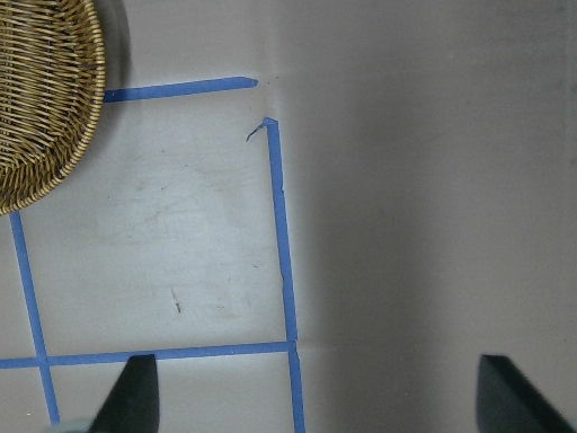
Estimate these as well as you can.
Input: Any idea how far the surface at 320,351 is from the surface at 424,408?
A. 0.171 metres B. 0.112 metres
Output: B
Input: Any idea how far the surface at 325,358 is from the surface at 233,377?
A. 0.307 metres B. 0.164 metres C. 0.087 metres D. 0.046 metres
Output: C
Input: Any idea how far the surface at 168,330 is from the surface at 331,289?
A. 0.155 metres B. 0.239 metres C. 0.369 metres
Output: A
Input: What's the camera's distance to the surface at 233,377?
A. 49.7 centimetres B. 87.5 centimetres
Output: A
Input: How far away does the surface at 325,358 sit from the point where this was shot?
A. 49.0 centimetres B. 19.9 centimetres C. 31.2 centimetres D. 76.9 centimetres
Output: A
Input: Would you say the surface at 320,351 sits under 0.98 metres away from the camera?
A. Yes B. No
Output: A
